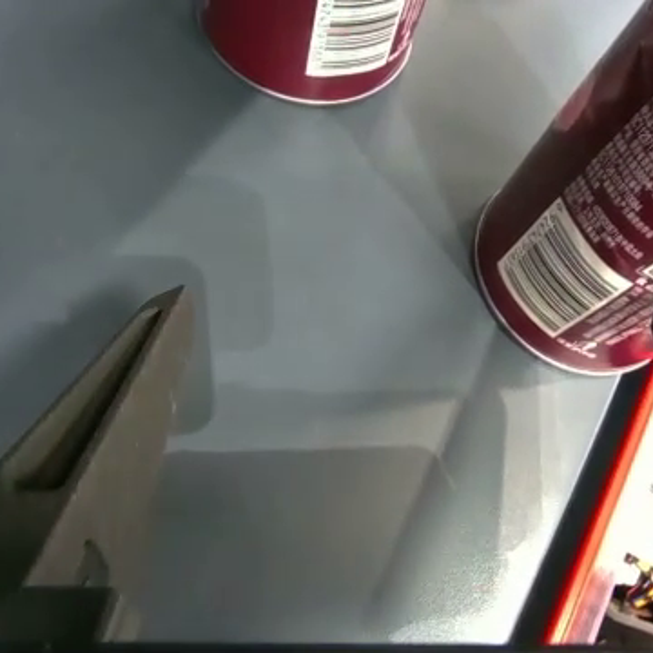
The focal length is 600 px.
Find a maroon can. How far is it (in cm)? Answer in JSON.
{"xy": [318, 51], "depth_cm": 14.9}
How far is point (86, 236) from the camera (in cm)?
14.0
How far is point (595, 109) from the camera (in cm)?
11.5
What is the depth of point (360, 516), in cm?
13.3
